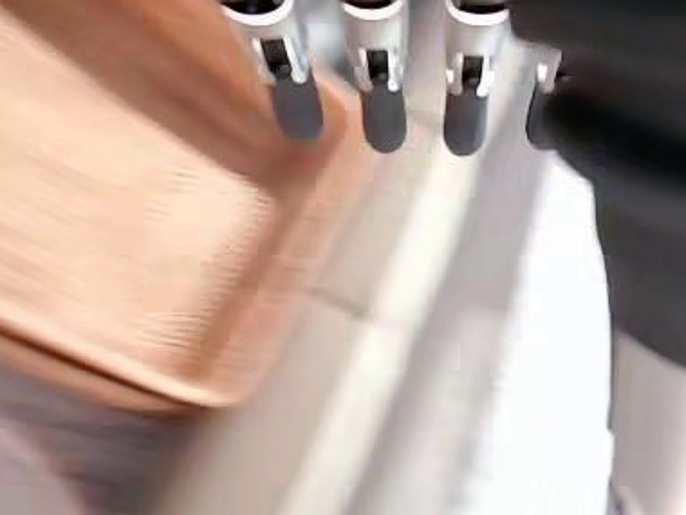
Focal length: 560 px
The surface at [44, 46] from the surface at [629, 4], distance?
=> 22.7 inches
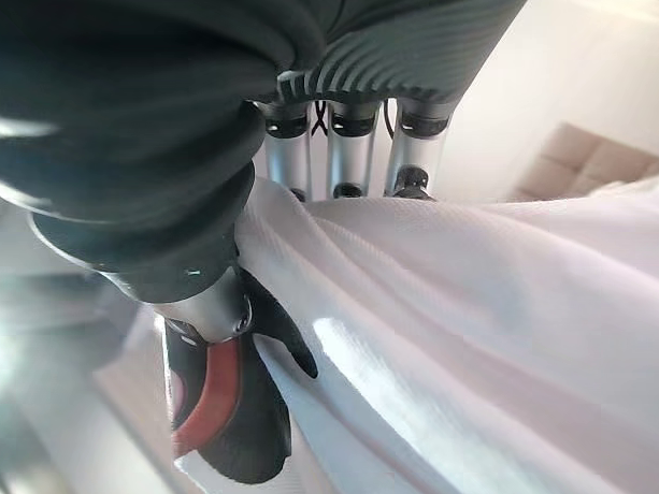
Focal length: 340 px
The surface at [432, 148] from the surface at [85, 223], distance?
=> 4.2 inches
